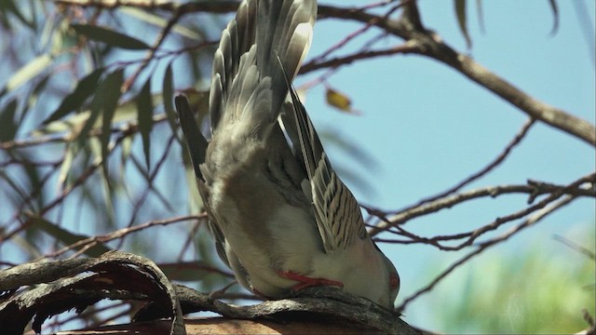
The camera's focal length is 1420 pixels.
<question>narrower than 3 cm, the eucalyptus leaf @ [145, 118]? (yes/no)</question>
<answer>Yes.</answer>
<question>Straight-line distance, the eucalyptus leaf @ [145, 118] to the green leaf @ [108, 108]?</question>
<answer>About 4 cm.</answer>
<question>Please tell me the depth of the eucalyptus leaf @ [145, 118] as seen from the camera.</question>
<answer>About 131 cm.</answer>
